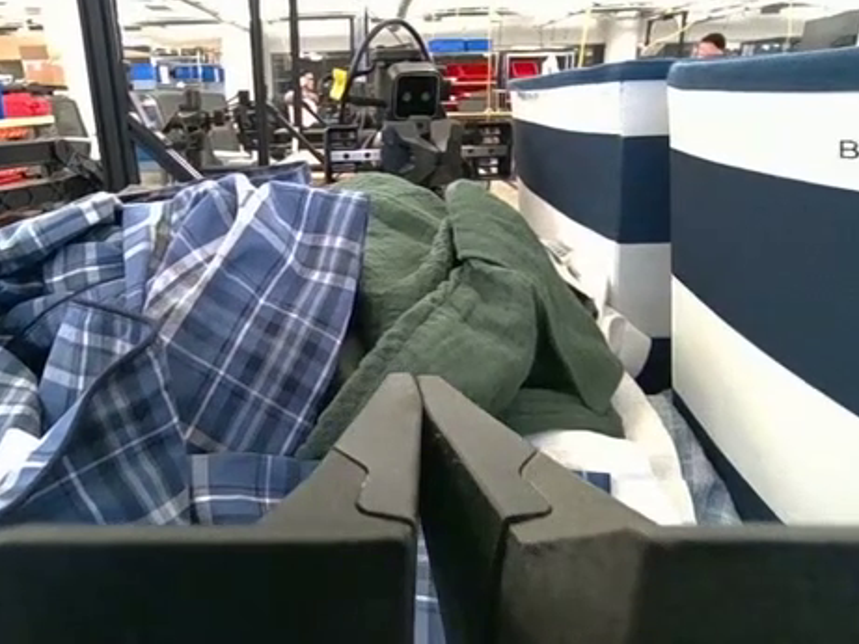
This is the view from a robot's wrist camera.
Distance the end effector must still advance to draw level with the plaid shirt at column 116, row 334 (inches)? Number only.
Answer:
4.3
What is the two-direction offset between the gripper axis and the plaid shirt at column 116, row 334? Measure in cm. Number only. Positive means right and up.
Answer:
(-9.9, -3.3)
